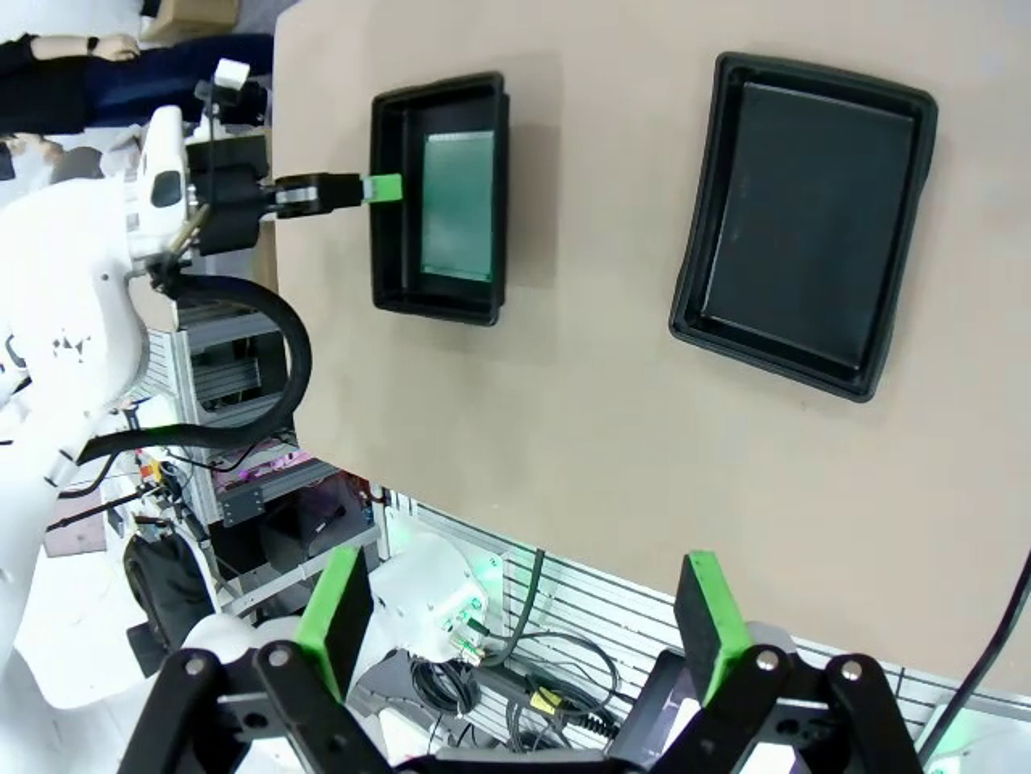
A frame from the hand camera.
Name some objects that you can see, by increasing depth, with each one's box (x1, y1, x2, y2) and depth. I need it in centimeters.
- black plastic tray: [670, 53, 938, 402], 30.9 cm
- green rectangular sheet: [420, 131, 495, 282], 44.2 cm
- black plastic tray: [369, 73, 509, 326], 47.6 cm

